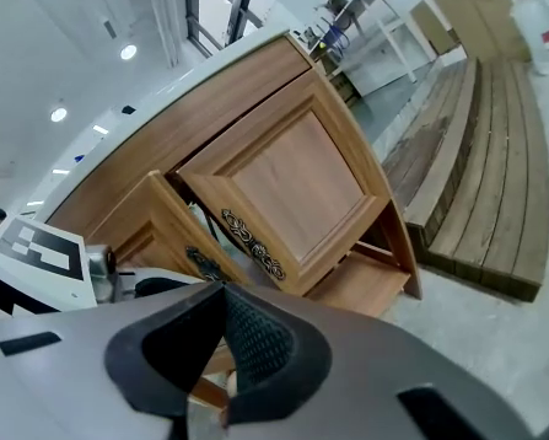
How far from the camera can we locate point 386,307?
44.8 cm

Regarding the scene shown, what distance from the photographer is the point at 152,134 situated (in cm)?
18.9

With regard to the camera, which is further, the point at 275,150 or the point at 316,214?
the point at 316,214

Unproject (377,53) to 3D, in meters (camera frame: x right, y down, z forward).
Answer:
(1.133, -1.561, 1.367)

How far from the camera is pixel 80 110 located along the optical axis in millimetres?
2838

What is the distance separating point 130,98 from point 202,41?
2.86 metres

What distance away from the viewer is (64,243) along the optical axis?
0.254ft

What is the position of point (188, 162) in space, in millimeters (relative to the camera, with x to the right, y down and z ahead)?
(-108, -72, 210)

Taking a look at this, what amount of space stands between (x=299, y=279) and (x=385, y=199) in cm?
21.8

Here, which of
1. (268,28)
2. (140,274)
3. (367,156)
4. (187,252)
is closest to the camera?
(140,274)

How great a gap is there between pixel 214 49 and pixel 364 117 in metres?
5.02

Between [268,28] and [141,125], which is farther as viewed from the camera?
[268,28]

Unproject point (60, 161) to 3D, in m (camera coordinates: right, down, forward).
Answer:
(-6.295, -1.572, 3.058)

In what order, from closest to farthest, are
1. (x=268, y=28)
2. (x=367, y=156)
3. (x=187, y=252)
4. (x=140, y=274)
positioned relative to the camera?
(x=140, y=274)
(x=187, y=252)
(x=268, y=28)
(x=367, y=156)

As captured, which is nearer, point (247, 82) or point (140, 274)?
point (140, 274)

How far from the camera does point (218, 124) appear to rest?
0.22 meters

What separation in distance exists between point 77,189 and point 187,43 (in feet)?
22.34

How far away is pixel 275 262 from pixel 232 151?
170mm

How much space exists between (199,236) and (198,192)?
8.1 centimetres

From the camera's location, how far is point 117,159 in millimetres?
177

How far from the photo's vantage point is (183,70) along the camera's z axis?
4087 mm

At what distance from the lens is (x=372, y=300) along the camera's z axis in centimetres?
48.5

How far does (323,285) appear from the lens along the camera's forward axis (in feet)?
2.05
